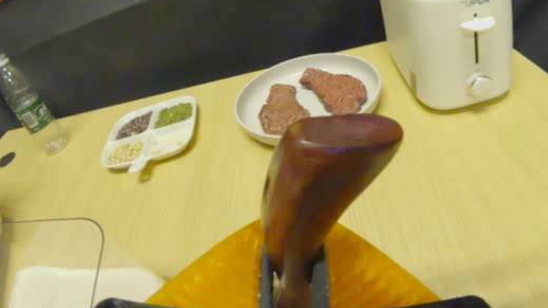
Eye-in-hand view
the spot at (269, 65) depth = 698 millimeters
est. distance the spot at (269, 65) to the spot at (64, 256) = 566 millimeters
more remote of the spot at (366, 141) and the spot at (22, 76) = The spot at (22, 76)
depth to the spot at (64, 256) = 360 millimeters
